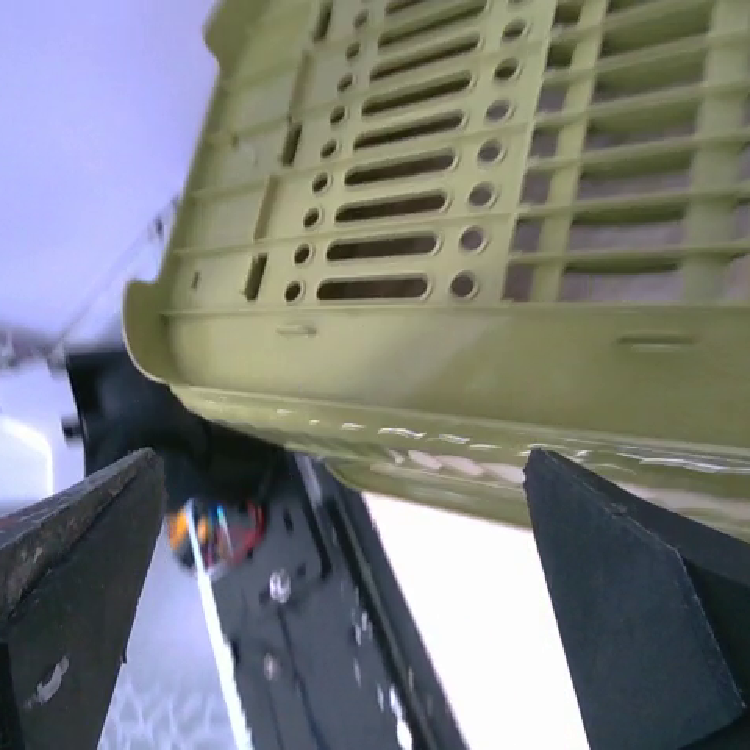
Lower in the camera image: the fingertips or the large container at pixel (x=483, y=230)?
The fingertips
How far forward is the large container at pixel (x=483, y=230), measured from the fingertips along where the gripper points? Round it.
Roughly 8 centimeters
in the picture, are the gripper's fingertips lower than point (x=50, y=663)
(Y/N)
N
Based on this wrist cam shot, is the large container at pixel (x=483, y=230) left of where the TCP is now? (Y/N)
N
